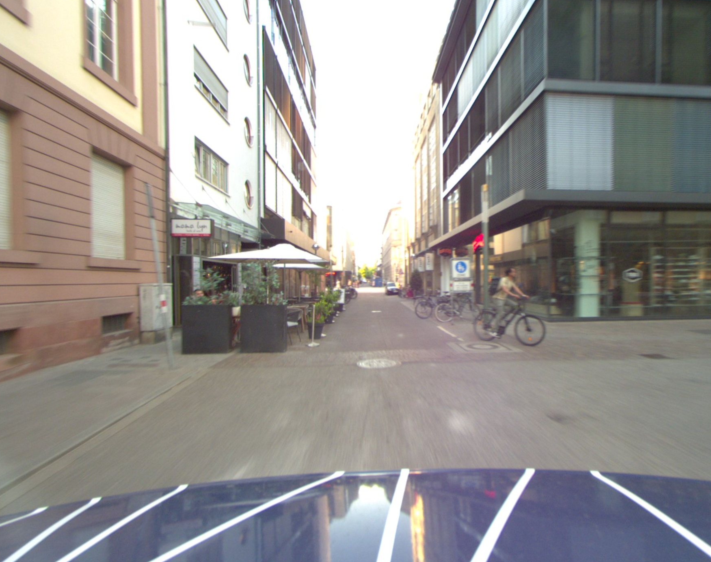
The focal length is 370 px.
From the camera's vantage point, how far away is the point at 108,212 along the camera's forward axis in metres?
8.86

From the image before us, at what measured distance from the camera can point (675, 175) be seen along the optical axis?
1087 centimetres

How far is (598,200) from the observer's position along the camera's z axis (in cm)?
1032

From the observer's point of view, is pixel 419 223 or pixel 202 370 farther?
pixel 419 223

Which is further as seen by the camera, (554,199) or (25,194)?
(554,199)

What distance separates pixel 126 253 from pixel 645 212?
48.8ft

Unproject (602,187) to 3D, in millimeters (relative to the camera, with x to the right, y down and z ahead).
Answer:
(8155, -3071, 11106)

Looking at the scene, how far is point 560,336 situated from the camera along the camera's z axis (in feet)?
31.0

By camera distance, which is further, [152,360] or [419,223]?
[419,223]

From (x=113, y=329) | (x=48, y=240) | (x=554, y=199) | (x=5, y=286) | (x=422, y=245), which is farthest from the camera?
(x=422, y=245)

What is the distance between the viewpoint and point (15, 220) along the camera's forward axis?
21.4 ft

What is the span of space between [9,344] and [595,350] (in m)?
10.7

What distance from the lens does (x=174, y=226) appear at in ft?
34.8

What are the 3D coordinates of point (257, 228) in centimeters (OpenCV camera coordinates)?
(-455, -257, 1894)

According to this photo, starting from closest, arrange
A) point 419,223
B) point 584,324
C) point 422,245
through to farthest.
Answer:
point 584,324 < point 422,245 < point 419,223

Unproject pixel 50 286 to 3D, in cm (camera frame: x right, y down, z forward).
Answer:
(-505, 10, 706)

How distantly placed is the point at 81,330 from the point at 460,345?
7.70 meters

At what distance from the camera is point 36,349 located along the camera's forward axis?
264 inches

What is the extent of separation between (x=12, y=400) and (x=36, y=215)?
2.93m

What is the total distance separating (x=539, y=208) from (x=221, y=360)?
9.89 m

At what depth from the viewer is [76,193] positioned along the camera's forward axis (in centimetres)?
767

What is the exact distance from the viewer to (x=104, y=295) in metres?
8.34

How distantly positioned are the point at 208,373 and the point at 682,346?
10341 millimetres
